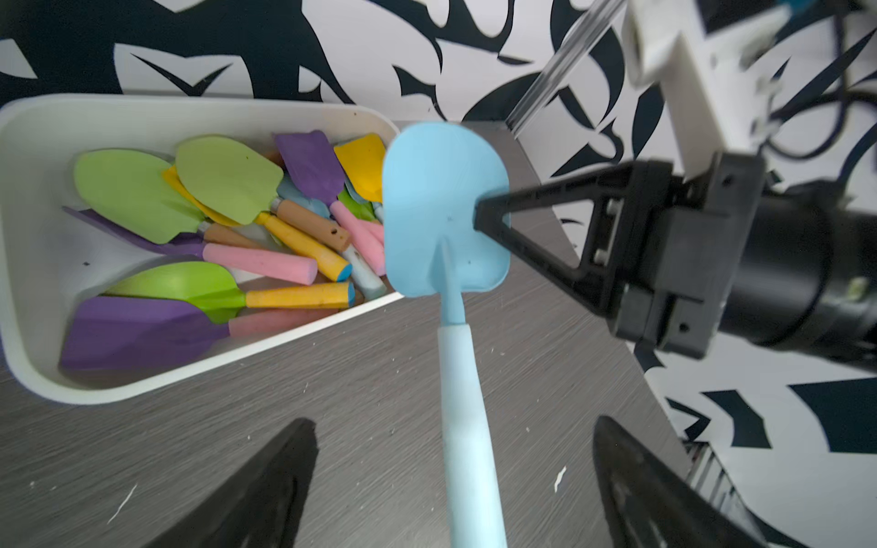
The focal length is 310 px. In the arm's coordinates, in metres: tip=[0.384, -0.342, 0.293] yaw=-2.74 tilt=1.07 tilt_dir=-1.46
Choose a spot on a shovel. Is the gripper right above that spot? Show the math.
Shovel: pixel (441, 213)
Spot straight below the gripper: (322, 449)
Gap right in the picture ~ 0.007 m
Gap up in the picture ~ 0.097 m
Picture right, in the arm's axes = (cos(yaw), sin(yaw)) = (cos(-2.74), sin(-2.74)) = (-0.920, -0.391)
Picture up, in the arm's axes = (-sin(yaw), cos(yaw)) = (0.391, -0.920)
Move = gap right * picture right + gap up * picture up = 0.007 * (-0.920, -0.391) + 0.097 * (0.391, -0.920) = (0.031, -0.092) m
Goal = tip + move = (0.384, -0.342) + (0.031, -0.092) = (0.415, -0.434) m
Distance to move = sqrt(0.031**2 + (-0.092)**2) = 0.097 m
Lined up (within 0.02 m)? 0.097 >= 0.02, so no
